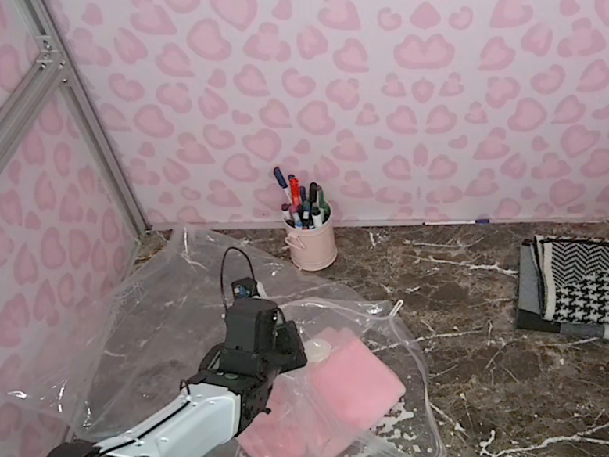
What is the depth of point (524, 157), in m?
1.16
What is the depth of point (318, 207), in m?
1.08
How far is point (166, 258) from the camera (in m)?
1.18
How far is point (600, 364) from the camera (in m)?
1.02
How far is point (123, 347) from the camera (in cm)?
104.8
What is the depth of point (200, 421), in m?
0.58
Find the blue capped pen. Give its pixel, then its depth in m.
(277, 174), 1.090 m
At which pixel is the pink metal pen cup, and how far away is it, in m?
(316, 250), 1.125 m
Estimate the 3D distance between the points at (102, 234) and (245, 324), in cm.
59.2
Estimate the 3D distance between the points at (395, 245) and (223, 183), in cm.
37.3
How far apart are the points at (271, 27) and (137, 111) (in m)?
0.30
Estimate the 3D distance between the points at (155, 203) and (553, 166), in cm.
82.8
